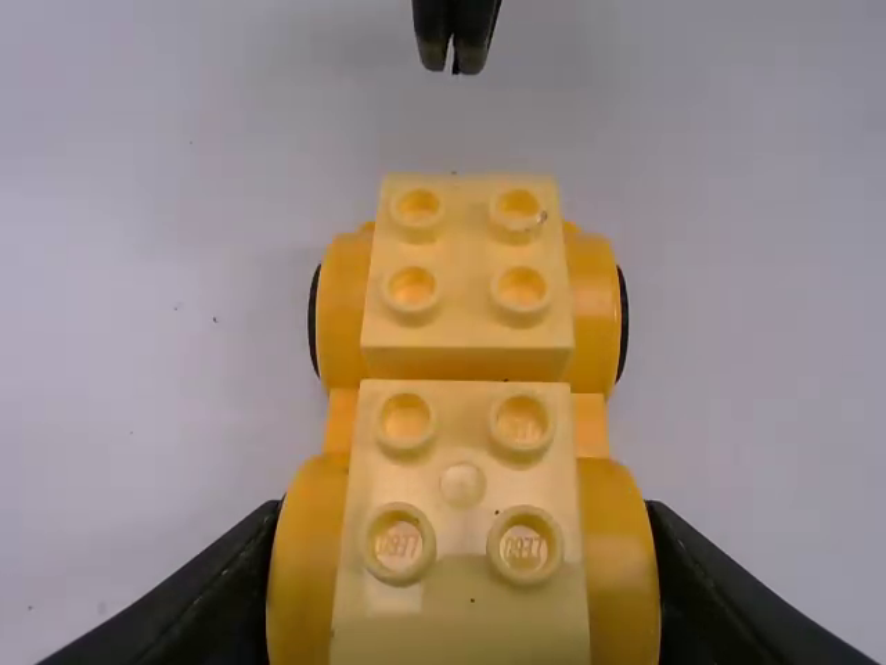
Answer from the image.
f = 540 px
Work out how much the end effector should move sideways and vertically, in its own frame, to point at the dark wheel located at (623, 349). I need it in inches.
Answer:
1.3 inches right and 0.9 inches up
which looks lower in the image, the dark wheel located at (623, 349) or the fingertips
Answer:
the fingertips
